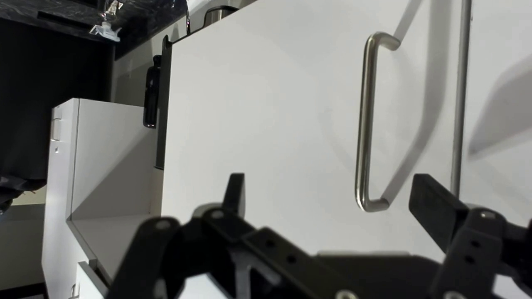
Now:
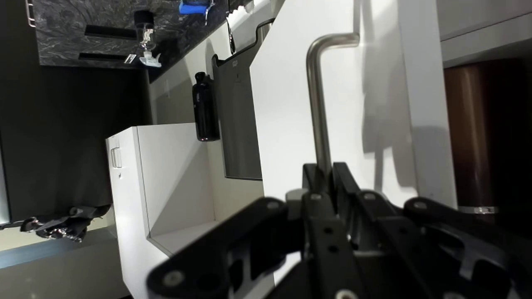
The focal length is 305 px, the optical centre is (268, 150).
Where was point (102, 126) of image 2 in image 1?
[53, 95]
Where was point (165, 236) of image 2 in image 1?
[86, 221]
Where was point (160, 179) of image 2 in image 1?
[94, 160]
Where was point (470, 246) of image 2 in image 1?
on the gripper
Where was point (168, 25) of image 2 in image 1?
[138, 1]
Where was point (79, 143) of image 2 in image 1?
[21, 107]
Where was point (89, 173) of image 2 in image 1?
[25, 142]
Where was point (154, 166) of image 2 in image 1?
[90, 144]
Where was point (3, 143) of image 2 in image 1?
out of view
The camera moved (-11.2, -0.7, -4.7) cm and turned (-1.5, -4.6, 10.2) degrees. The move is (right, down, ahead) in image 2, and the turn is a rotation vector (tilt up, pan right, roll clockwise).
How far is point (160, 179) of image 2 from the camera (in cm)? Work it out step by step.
In image 1: (94, 160)
Lens distortion: small
With the camera's turn undone = (94, 160) rotated by (1.5, 4.6, -10.2) degrees = (129, 179)
Parallax in x = 129 − 160 = -31 px
Pixels from centre = 129 − 268 = -139 px
Depth = (focal length × move right − pixels from centre × move ahead) ÷ parallax = (305 × (-11.2) − (-139) × (-4.7)) ÷ (-31) = (-3416 − 653.3) ÷ (-31) = -4069.3 ÷ (-31) = 131.3 cm
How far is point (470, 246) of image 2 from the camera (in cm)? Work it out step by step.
In image 1: it moves with the camera, so can't triangulate
Depth by eye ≈ 10.2 cm
